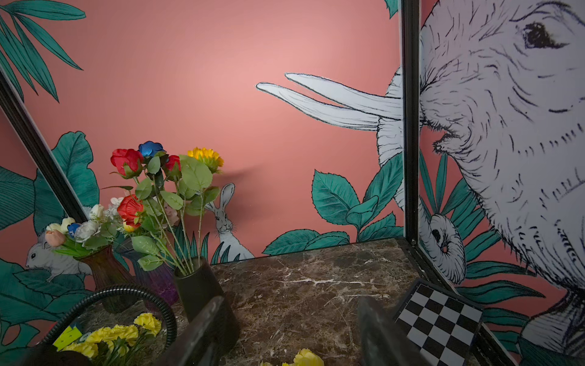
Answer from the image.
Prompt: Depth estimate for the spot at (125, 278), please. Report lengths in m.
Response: ~0.683 metres

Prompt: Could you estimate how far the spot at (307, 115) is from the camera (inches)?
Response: ~25.5 inches

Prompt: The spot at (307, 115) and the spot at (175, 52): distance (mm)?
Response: ~435 millimetres

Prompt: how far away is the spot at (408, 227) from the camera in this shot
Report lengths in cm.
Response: ~71.1 centimetres

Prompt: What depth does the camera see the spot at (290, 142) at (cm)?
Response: ~67.8 centimetres

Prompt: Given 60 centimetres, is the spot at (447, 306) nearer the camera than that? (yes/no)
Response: yes

